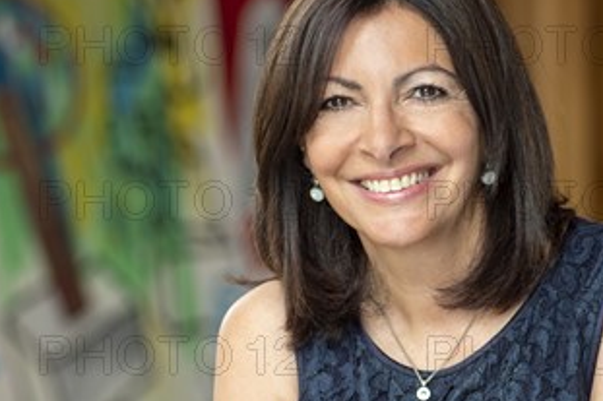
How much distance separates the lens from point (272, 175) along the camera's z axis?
3.09 m

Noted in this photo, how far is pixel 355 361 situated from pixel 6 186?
351cm

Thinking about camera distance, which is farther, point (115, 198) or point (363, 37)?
point (115, 198)

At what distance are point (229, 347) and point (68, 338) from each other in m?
3.58

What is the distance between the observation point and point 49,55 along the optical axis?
22.0ft

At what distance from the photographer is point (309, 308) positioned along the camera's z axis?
3.14 metres

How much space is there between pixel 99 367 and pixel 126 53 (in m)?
0.77

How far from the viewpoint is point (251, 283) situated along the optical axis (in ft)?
10.7

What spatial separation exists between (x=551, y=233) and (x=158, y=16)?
409cm

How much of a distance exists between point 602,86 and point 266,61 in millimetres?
5611

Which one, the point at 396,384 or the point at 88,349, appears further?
the point at 88,349

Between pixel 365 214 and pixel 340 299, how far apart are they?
0.64 ft

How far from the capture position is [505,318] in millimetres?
3048

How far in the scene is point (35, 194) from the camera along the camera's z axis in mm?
6609

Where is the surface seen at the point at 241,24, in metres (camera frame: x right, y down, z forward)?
(-0.15, -0.45, 7.34)

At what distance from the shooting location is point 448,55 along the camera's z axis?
2905mm

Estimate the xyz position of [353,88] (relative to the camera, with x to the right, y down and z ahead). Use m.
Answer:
(0.05, -0.12, 2.95)

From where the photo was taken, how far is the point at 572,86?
843 cm

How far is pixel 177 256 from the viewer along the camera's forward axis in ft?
22.9

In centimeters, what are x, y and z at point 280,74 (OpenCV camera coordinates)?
(-2, -13, 297)

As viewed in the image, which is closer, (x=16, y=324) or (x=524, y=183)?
(x=524, y=183)
